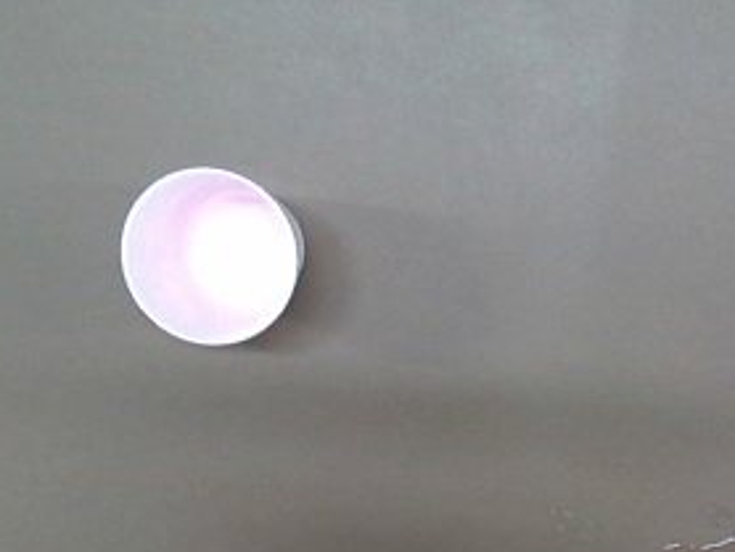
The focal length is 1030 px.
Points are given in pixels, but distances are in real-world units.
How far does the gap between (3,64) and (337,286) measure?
192 mm

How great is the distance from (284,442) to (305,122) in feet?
0.544

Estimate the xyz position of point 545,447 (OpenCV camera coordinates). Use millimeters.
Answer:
(96, 92, 541)

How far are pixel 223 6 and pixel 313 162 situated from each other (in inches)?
3.32

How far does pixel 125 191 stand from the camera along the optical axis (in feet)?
1.813

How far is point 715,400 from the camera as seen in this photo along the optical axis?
20.86 inches

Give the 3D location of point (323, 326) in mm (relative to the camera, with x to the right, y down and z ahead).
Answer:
(-21, 27, 548)

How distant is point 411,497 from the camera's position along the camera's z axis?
1.806ft

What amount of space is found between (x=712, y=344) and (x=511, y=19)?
7.70 inches

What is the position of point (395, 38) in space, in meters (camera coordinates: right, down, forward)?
(0.016, -0.116, 0.533)

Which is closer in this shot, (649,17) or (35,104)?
(649,17)

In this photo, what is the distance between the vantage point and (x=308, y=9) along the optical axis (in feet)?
1.758

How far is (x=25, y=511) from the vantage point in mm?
571

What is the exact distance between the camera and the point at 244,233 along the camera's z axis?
540 millimetres

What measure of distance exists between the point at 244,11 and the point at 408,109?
3.59 inches

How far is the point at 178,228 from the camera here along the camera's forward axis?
519mm

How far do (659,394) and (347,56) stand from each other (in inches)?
9.28

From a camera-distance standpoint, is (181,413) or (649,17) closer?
(649,17)

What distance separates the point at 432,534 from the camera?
1.807ft

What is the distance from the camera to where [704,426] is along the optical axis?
0.532m
